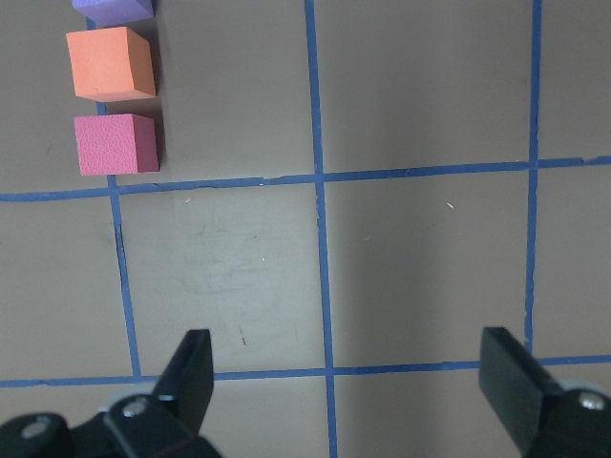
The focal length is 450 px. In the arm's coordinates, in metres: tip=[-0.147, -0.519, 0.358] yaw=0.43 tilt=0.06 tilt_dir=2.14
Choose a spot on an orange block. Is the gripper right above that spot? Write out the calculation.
Orange block: at (109, 57)
Going straight down, the gripper lands at: (333, 215)
Offset right in the picture ≈ -0.218 m
Offset up in the picture ≈ 0.165 m
Picture right, in the arm's axes = (cos(yaw), sin(yaw)) = (cos(0.43), sin(0.43)) = (0.909, 0.417)
Picture up, in the arm's axes = (-sin(yaw), cos(yaw)) = (-0.417, 0.909)
Move = offset right · picture right + offset up · picture up = -0.218 · (0.909, 0.417) + 0.165 · (-0.417, 0.909) = (-0.267, 0.059) m
Goal = tip + move = (-0.147, -0.519) + (-0.267, 0.059) = (-0.414, -0.460) m
Length of the move = √((-0.267)² + 0.059²) = 0.273 m
Lined up (within 0.02 m)? 0.273 ≥ 0.02, so no
